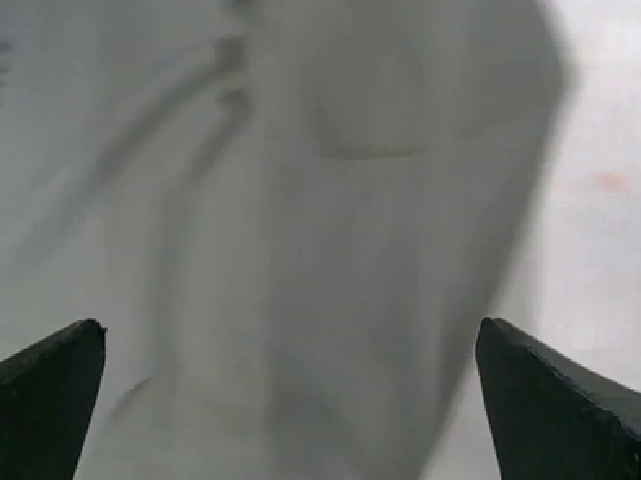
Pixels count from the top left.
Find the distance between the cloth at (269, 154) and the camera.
0.212 meters
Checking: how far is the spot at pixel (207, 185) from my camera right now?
0.218 meters
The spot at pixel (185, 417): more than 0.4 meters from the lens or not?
no
